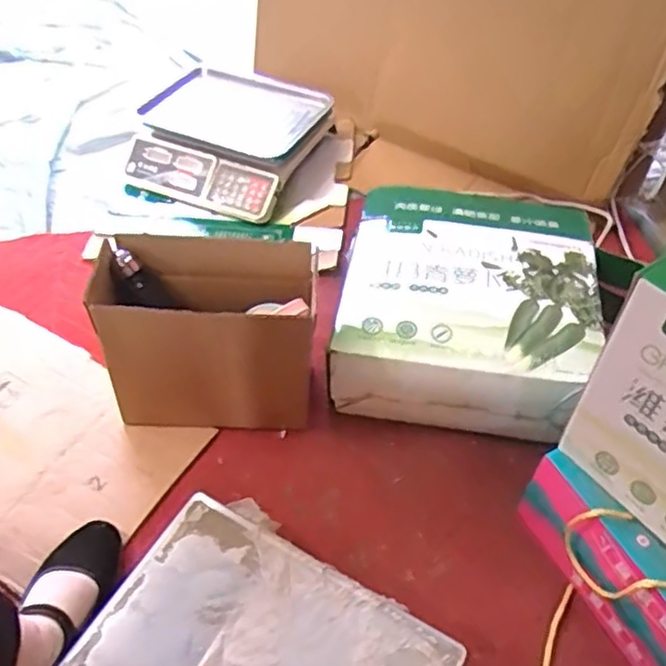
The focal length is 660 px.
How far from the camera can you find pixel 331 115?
138.0 centimetres

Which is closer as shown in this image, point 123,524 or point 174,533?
point 174,533

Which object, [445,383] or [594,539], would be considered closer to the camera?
[594,539]

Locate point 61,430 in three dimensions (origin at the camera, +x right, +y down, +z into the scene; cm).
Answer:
(-38.4, 13.8, 92.4)

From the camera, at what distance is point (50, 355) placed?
3.373 ft

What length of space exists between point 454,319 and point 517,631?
0.382m

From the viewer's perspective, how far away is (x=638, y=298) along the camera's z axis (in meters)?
0.593

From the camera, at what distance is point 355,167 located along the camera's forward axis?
138.7 centimetres

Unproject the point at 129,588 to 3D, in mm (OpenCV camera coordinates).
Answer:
(-212, 265, 683)

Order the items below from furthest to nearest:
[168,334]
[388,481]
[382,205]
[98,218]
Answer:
[98,218]
[382,205]
[388,481]
[168,334]

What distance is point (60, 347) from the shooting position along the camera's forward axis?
1040mm

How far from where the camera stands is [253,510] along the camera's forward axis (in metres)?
0.774

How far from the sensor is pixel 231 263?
0.867m

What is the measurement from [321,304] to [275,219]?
0.811ft

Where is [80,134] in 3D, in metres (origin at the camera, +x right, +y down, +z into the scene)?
(-0.569, -0.446, 1.462)

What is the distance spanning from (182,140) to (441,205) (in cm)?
59.3

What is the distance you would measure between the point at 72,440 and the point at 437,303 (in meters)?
0.540

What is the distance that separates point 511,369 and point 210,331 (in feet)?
1.232

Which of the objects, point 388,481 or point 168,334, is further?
point 388,481

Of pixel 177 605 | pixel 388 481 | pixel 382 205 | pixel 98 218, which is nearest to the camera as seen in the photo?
pixel 177 605

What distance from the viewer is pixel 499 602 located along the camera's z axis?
787 mm

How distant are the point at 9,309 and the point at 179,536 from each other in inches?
23.81

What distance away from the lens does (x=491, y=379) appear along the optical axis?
0.829 metres
